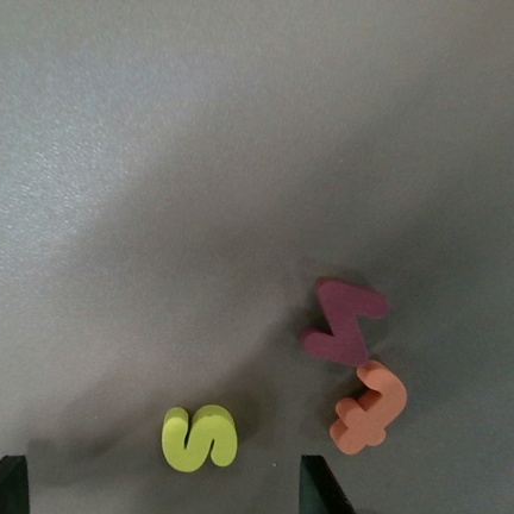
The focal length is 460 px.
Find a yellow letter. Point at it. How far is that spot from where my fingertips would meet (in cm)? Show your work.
Where the fingertips would meet: at (165, 465), depth ≈ 16.4 cm
Yellow letter: at (186, 451), depth ≈ 14.9 cm
Forward = object depth - fingertip depth = 14.9 - 16.4 = -1.5 cm
Right of the fingertips ≈ 0.8 cm
Down from the fingertips ≈ -1.0 cm
Distance = sqrt(forward^2 + right^2 + down^2) = sqrt((-1.5)^2 + 0.8^2 + (-1.0)^2) = 2.0 cm
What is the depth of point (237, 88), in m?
0.14
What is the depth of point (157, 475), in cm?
15.9
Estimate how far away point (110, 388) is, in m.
0.15
